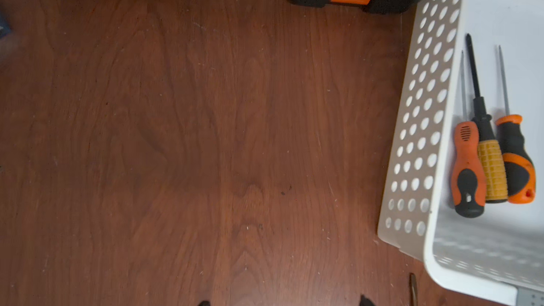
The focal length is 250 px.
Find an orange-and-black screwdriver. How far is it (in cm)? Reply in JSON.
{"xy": [467, 171], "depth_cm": 22.4}
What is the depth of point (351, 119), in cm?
24.2
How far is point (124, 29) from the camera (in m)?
0.228
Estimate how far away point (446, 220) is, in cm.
24.1
